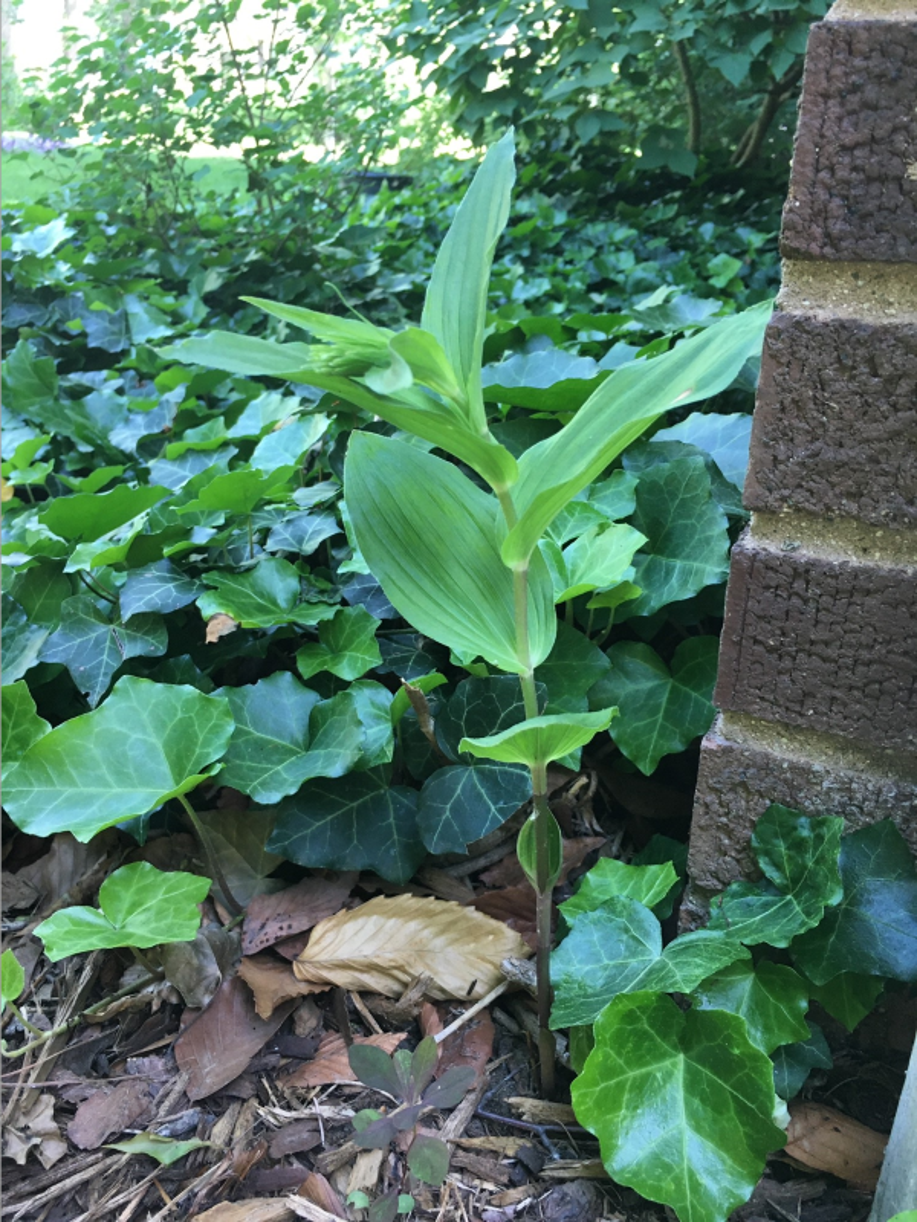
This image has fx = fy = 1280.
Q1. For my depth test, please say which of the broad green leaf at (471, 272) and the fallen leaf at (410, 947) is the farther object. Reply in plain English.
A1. The fallen leaf is the more distant one.

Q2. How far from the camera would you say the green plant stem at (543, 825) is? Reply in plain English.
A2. Maybe 41.1cm.

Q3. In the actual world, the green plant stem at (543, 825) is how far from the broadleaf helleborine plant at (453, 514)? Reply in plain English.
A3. 10.4cm

